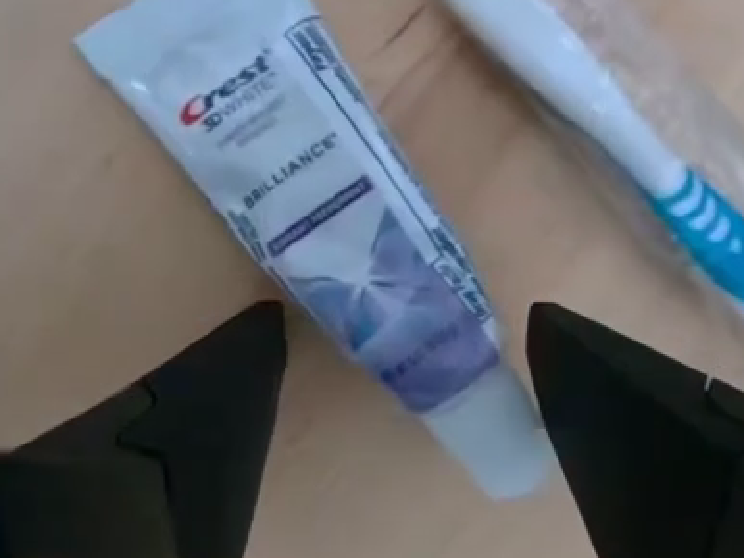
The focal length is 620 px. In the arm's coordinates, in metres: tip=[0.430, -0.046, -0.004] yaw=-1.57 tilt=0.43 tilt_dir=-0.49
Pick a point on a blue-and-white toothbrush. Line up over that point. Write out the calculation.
Blue-and-white toothbrush: at (514, 22)
Where the gripper would land: (408, 335)
Offset right in the image ≈ 0.017 m
Offset up in the image ≈ 0.054 m
Image right, in the arm's axes = (cos(yaw), sin(yaw)) = (cos(-1.57), sin(-1.57)) = (0.001, -1.000)
Image up, in the arm's axes = (-sin(yaw), cos(yaw)) = (1.000, 0.001)
Move = offset right * image right + offset up * image up = 0.017 * (0.001, -1.000) + 0.054 * (1.000, 0.001) = (0.054, -0.017) m
New position = tip + move = (0.430, -0.046) + (0.054, -0.017) = (0.484, -0.063) m
Length of the move = sqrt(0.054^2 + (-0.017)^2) = 0.057 m
Lined up to begin with (within 0.02 m)? 0.057 >= 0.02, so no
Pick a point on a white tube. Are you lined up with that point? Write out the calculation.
White tube: at (216, 56)
Where the gripper would land: (408, 335)
Offset right in the image ≈ -0.033 m
Offset up in the image ≈ 0.045 m
Image right, in the arm's axes = (cos(yaw), sin(yaw)) = (cos(-1.57), sin(-1.57)) = (0.001, -1.000)
Image up, in the arm's axes = (-sin(yaw), cos(yaw)) = (1.000, 0.001)
Move = offset right * image right + offset up * image up = -0.033 * (0.001, -1.000) + 0.045 * (1.000, 0.001) = (0.045, 0.033) m
New position = tip + move = (0.430, -0.046) + (0.045, 0.033) = (0.475, -0.013) m
Length of the move = sqrt(0.045^2 + 0.033^2) = 0.056 m
Lined up (within 0.02 m)? 0.056 >= 0.02, so no
